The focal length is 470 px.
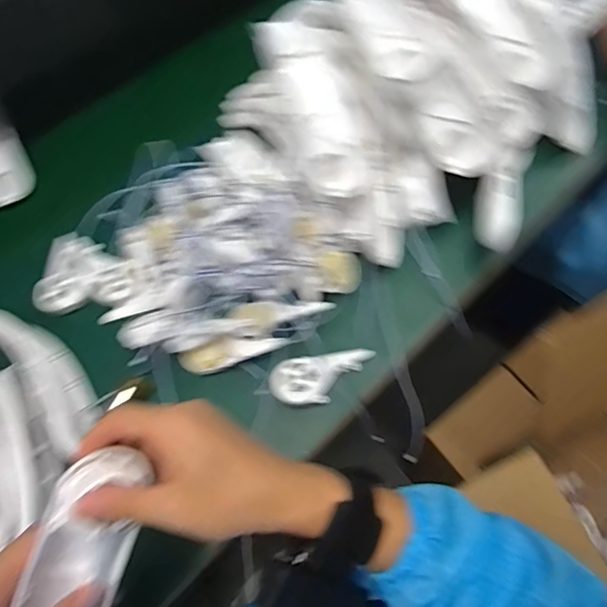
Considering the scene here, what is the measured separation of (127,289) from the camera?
494mm

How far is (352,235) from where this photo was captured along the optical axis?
486mm

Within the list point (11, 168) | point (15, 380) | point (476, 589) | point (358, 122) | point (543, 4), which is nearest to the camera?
point (476, 589)

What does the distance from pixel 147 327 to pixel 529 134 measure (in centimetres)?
44.8

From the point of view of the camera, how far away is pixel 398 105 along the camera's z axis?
47.1 centimetres

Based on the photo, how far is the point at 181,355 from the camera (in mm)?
451

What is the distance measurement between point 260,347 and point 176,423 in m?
0.17

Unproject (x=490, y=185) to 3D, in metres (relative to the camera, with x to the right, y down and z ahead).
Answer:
(0.194, -0.121, 0.473)

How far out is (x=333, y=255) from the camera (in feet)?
1.59

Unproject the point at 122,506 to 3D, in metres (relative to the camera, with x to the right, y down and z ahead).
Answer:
(-0.104, 0.119, 0.276)

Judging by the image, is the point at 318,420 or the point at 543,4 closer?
the point at 318,420

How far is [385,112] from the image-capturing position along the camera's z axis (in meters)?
0.47

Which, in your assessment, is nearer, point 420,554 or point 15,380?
point 420,554

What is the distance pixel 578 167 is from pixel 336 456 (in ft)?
1.49

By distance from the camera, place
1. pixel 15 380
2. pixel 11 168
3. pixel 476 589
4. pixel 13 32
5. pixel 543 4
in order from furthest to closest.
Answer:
pixel 13 32, pixel 11 168, pixel 543 4, pixel 15 380, pixel 476 589

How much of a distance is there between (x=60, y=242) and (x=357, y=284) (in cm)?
32.6

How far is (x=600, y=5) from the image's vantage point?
62.1 centimetres

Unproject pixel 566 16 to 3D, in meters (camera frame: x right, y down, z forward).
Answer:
(0.357, -0.387, 0.624)

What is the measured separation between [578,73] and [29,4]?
0.82 m

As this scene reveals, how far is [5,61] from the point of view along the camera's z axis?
839 mm

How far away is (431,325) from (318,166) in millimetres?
199

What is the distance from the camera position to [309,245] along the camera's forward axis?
48.7 centimetres

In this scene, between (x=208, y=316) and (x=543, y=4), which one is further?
(x=543, y=4)
